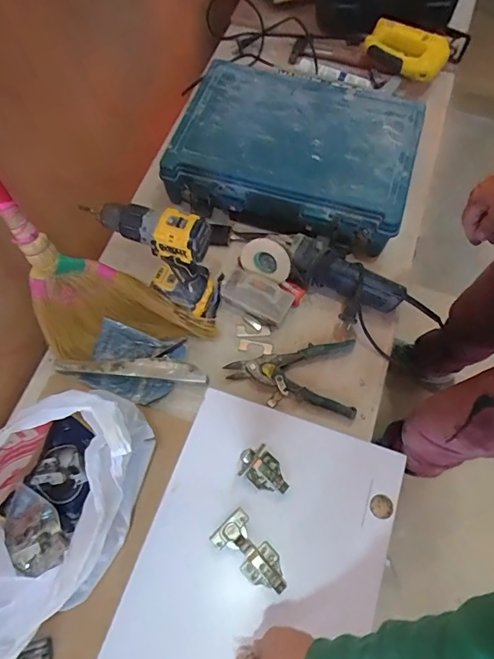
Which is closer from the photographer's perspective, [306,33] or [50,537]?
[50,537]

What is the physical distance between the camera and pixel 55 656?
62.0cm

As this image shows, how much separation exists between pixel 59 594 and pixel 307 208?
70.8 cm

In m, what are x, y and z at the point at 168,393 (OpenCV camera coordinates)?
(-0.138, 0.112, 0.779)

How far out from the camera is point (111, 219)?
2.219ft

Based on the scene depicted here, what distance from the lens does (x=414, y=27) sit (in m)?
1.070

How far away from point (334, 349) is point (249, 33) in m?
0.880

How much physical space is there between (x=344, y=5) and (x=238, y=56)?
27.8 cm

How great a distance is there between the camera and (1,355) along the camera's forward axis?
76.2 cm

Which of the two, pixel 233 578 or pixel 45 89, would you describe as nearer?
pixel 233 578

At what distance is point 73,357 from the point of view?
80.4 cm

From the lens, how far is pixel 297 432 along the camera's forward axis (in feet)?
2.383

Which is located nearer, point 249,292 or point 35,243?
point 35,243

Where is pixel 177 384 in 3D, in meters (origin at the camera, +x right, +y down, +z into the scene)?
(-0.124, 0.098, 0.794)

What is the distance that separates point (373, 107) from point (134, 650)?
1.046 metres

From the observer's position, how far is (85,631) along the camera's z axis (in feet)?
2.119

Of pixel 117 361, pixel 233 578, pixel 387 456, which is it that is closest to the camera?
pixel 233 578

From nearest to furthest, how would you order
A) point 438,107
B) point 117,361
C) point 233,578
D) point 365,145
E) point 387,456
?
point 233,578 < point 387,456 < point 117,361 < point 365,145 < point 438,107

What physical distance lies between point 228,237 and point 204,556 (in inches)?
23.18

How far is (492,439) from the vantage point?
614 mm

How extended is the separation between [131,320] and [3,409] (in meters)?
0.276

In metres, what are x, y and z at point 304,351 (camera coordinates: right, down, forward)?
(0.105, 0.040, 0.805)

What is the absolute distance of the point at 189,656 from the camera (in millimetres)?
604
